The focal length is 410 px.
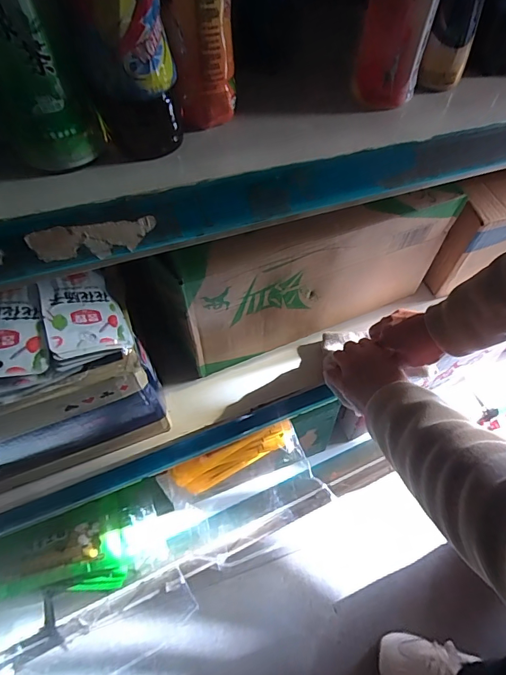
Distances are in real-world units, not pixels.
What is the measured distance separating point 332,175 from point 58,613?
0.822m

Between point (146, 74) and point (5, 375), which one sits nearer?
point (146, 74)

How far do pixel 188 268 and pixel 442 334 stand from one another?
0.953 feet

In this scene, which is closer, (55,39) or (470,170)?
(55,39)

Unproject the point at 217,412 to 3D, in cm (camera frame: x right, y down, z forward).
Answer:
(-4.2, 9.3, 57.6)

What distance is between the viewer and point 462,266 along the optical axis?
0.596 metres

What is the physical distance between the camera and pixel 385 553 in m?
0.986

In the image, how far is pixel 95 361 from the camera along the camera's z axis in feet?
1.235

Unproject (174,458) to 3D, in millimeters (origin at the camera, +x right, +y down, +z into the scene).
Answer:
(-92, 143, 553)

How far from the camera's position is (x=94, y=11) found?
0.794ft

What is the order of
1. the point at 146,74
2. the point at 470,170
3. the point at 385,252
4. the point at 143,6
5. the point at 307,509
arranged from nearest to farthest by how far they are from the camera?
the point at 143,6, the point at 146,74, the point at 470,170, the point at 385,252, the point at 307,509

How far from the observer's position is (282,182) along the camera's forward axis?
307 mm

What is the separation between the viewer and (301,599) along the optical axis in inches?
37.40

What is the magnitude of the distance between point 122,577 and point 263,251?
671 millimetres

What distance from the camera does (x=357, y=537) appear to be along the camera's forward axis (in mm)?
1011

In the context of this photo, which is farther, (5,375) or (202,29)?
(5,375)

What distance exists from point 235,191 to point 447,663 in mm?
950

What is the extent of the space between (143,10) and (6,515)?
20.17 inches

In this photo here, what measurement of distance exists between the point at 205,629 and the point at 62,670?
0.267 metres

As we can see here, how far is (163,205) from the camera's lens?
29.1 centimetres

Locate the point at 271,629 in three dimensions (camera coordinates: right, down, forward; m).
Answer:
(0.047, 0.574, 0.925)

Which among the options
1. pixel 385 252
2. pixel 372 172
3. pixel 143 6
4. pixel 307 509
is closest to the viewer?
pixel 143 6

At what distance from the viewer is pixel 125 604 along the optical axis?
0.800 m
